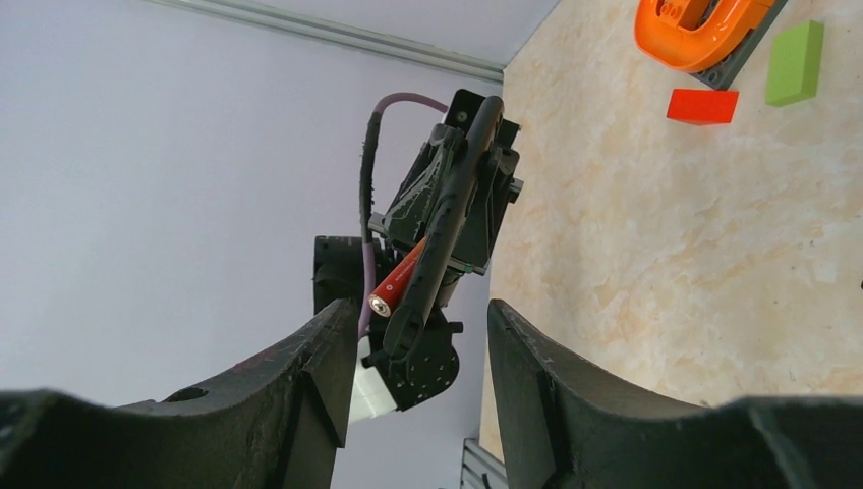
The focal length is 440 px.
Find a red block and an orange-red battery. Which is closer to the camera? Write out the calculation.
Red block: at (703, 105), depth ~ 36.4 cm
Orange-red battery: at (400, 278), depth ~ 16.3 cm
Comparison: 16.3 < 36.4
Closer: orange-red battery
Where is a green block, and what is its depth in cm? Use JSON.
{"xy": [797, 63], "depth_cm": 29.6}
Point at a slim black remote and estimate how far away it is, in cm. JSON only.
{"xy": [453, 195], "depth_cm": 18.6}
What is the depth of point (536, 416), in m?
0.083
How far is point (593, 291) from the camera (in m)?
0.500
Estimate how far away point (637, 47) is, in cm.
44.1
